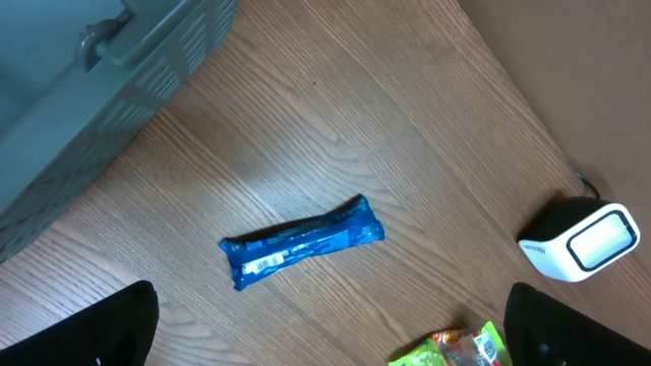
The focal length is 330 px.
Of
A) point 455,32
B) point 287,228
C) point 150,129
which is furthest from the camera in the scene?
point 455,32

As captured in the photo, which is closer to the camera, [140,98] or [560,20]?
[140,98]

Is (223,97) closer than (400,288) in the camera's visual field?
Yes

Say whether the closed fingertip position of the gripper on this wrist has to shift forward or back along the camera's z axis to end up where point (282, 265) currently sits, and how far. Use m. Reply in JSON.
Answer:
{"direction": "forward", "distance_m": 0.288}

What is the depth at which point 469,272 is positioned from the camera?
500 millimetres

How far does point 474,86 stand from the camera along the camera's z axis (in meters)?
0.471

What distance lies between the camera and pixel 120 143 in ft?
1.022

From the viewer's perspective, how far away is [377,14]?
422 millimetres

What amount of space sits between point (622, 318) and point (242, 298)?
2.261ft

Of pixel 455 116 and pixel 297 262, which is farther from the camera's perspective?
pixel 455 116

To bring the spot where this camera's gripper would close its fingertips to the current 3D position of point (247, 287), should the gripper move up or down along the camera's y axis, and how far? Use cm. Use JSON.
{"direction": "down", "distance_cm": 9.4}

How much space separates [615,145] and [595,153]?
0.108 feet

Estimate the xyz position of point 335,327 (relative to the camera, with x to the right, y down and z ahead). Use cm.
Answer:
(1.0, 19.6, 44.7)

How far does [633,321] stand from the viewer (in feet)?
2.019

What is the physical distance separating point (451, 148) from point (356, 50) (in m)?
0.191

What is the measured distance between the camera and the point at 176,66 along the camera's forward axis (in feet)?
0.828

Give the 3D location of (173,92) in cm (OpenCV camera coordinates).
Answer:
(-15.6, -9.3, 33.3)

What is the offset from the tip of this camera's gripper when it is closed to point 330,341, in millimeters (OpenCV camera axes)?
(5, 180, 352)

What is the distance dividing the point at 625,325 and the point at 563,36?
0.562 meters

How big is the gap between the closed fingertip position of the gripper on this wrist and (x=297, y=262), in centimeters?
30.7

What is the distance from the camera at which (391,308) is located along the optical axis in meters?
0.468

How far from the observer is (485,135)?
19.06 inches

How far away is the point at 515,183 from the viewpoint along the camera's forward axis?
508 millimetres

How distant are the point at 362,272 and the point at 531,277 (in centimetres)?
30.0

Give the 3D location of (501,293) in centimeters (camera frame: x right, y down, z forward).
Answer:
(27.8, 17.4, 52.2)

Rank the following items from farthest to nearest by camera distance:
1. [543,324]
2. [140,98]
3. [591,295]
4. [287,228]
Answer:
1. [591,295]
2. [287,228]
3. [140,98]
4. [543,324]

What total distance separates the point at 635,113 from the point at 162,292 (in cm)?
60.7
